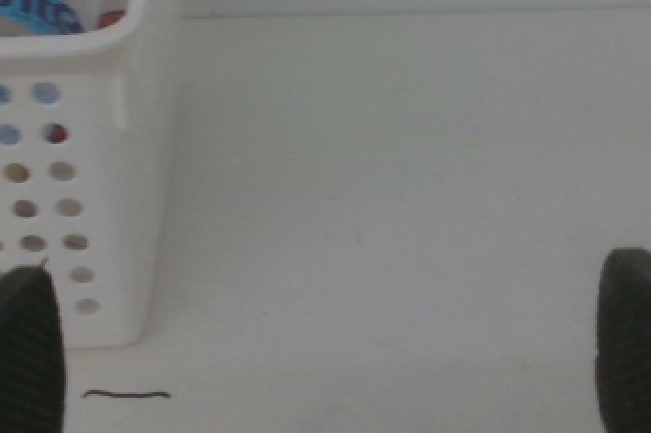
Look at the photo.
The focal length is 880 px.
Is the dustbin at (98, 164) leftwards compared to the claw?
yes
